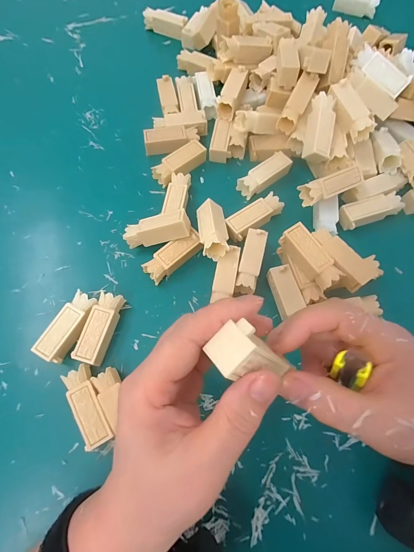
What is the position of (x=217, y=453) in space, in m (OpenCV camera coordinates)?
(0.004, 0.077, 0.126)

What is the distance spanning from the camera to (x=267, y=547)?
0.208 metres

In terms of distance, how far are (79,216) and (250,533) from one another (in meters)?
0.313

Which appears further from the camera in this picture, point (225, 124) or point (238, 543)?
point (225, 124)

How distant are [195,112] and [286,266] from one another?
0.213 metres

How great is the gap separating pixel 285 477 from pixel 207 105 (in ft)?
1.246

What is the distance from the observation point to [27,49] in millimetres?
402

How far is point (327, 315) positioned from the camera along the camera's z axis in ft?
0.505

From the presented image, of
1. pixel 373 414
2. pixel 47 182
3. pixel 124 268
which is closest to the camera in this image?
pixel 373 414

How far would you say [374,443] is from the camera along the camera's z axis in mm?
146

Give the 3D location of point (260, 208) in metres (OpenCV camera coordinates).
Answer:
(0.054, -0.068, 0.291)

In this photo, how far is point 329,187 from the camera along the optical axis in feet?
0.904

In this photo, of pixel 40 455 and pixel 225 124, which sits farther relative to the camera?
pixel 225 124

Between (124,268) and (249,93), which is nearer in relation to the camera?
(124,268)

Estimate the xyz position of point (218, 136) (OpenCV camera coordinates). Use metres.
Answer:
(0.013, -0.155, 0.323)

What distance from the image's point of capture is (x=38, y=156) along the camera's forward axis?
1.097 ft

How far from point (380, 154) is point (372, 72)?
85 mm

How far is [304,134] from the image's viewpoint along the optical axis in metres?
0.301

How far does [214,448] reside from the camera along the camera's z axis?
0.127 m

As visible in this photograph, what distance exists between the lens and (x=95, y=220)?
303 millimetres

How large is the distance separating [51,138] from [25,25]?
22.7cm

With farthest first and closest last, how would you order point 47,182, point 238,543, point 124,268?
point 47,182, point 124,268, point 238,543

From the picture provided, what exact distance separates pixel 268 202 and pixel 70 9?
17.19 inches
